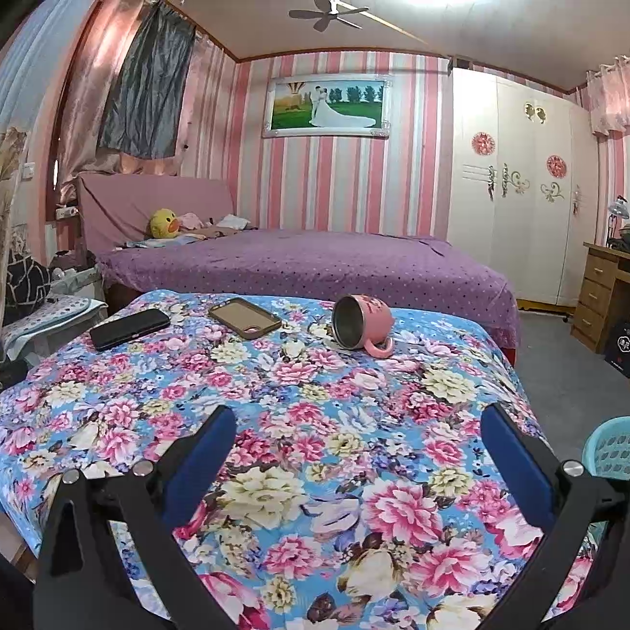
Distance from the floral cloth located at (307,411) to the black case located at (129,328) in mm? 361 mm
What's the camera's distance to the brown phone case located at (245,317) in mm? 495 mm
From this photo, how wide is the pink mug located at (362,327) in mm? 92 mm
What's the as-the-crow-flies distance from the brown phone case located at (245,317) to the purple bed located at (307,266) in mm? 670 mm
